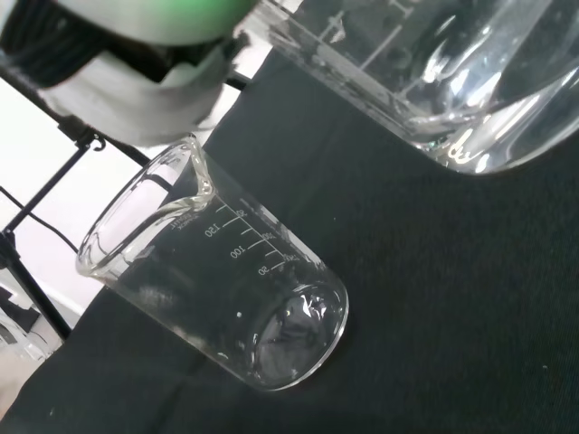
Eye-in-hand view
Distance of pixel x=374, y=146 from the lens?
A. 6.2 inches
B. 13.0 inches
B.
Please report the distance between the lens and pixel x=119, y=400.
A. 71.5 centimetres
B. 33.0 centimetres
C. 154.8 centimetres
B.
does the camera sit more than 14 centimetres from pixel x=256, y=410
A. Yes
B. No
A.
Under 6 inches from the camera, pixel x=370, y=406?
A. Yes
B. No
B.
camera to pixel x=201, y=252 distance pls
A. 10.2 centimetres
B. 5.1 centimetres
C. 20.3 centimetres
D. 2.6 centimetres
C.
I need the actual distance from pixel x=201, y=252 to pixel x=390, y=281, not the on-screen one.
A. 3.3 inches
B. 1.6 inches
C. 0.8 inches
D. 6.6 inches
A.
